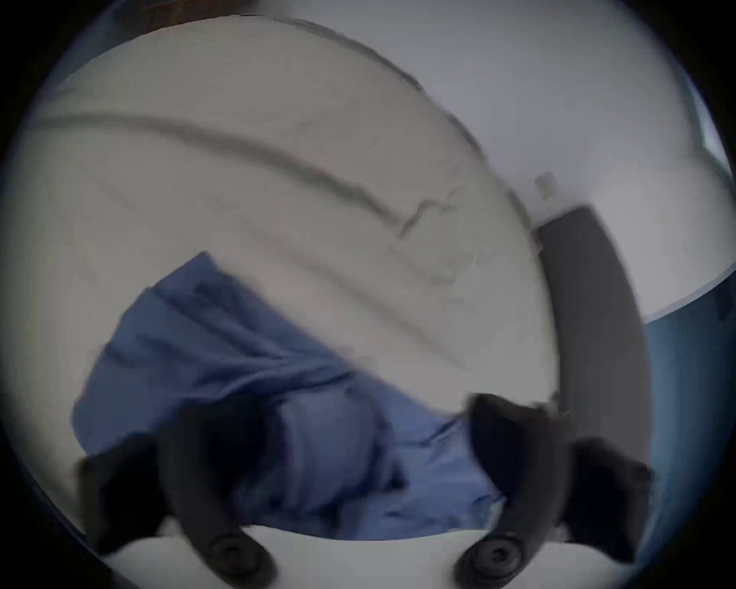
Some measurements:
foreground pick, the point at column 297, row 273 vs the point at column 401, row 119: point at column 297, row 273
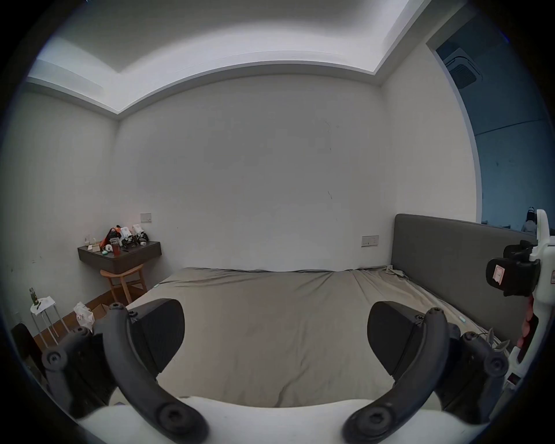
foreground pick, the point at column 212, row 244 vs the point at column 214, row 280: point at column 214, row 280
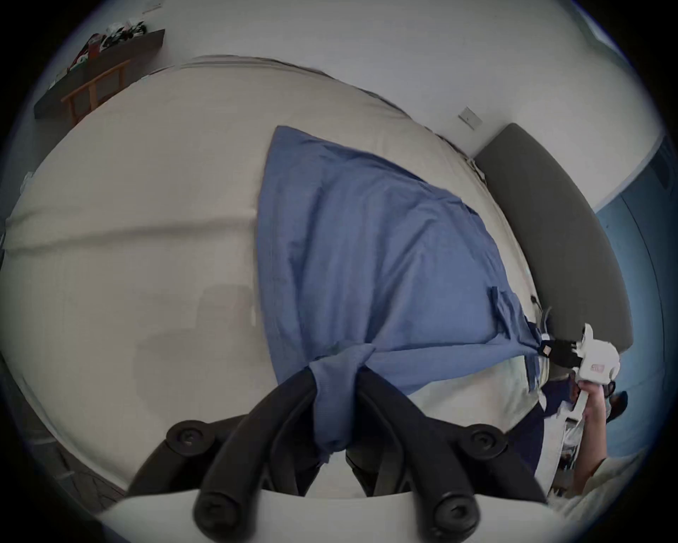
foreground pick, the point at column 372, row 104 vs the point at column 212, row 232: point at column 212, row 232
